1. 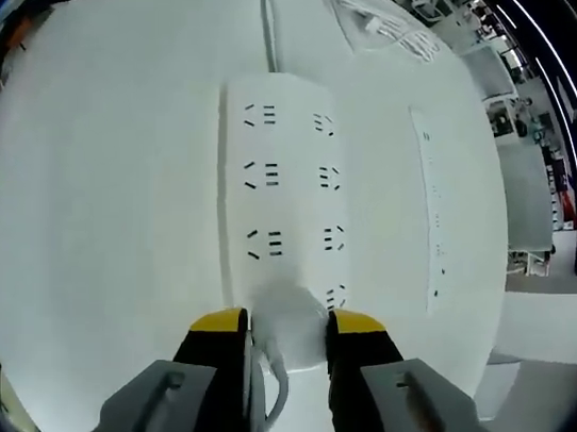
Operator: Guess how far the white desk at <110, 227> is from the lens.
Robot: approx. 12.8 centimeters
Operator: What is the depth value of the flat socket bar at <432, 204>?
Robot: approx. 26.5 centimeters
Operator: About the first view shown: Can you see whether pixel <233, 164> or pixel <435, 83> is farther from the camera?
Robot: pixel <435, 83>
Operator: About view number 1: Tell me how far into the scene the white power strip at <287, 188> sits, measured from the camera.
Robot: approx. 14.7 centimeters
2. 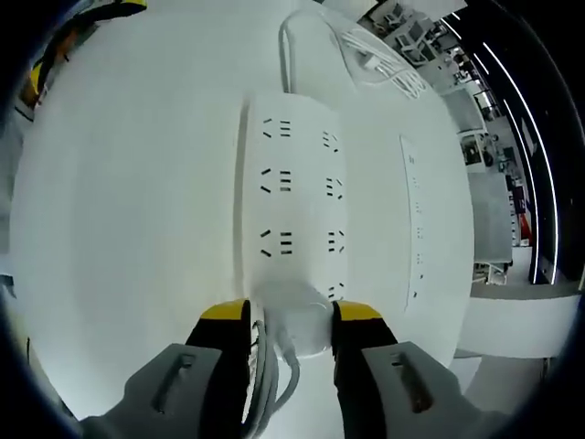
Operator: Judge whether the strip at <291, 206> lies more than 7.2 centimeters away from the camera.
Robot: yes
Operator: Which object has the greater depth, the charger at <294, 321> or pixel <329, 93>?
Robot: pixel <329, 93>
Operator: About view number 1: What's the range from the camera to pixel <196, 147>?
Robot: approx. 15.9 centimeters
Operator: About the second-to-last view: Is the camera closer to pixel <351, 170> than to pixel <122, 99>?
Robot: no
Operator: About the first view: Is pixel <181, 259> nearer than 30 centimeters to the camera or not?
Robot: yes
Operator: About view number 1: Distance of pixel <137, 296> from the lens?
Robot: approx. 13.3 centimeters
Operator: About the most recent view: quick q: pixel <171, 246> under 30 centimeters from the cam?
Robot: yes
